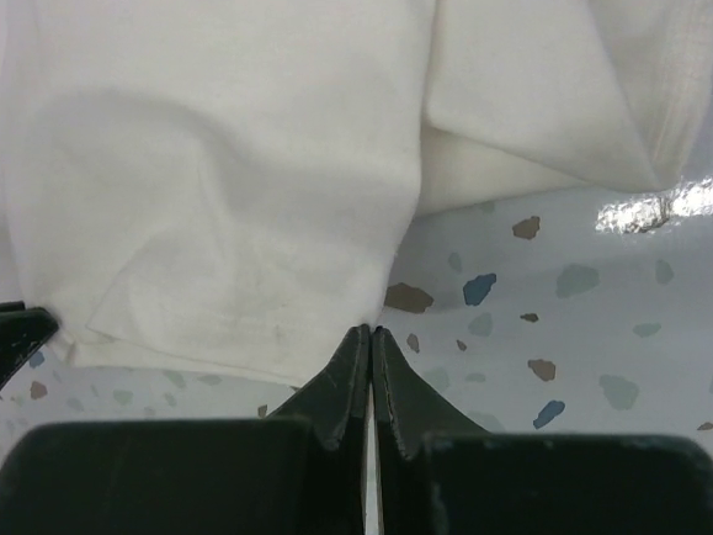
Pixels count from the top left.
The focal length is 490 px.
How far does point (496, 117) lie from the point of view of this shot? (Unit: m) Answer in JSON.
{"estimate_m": 0.146}
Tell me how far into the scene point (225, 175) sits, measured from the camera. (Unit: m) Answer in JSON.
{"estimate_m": 0.178}
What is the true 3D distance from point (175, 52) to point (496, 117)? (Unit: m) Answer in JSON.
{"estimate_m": 0.120}
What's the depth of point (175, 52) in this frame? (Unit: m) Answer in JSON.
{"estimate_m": 0.182}
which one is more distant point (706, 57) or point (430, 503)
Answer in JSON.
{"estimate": "point (706, 57)"}
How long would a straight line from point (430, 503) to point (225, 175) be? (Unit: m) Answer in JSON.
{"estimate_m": 0.163}
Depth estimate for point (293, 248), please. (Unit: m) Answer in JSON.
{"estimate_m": 0.174}
